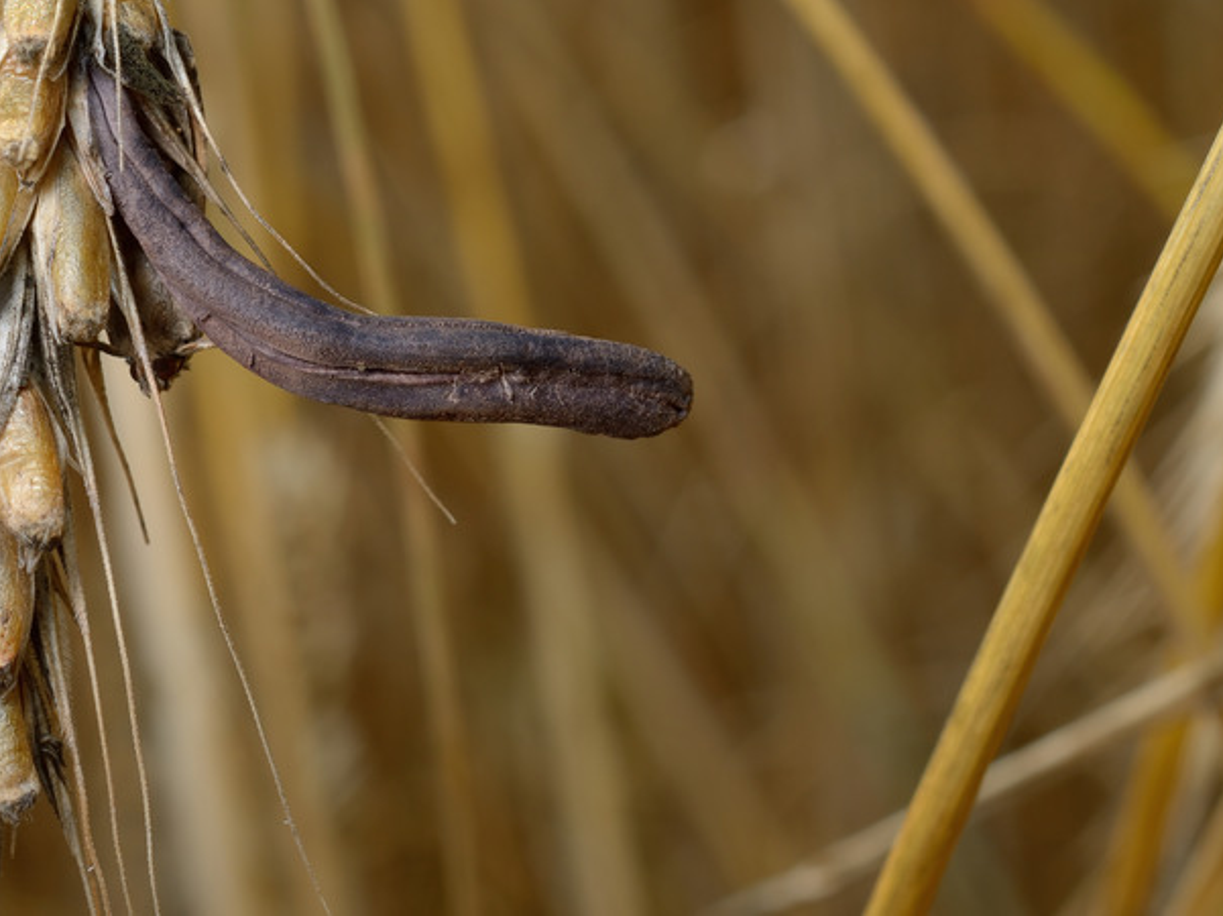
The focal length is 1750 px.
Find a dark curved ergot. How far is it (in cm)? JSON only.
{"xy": [369, 342], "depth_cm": 6.5}
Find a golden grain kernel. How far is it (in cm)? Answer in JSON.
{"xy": [74, 251], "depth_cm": 7.0}
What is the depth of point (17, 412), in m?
0.072
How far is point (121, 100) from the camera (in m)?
0.069
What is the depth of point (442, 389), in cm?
6.6
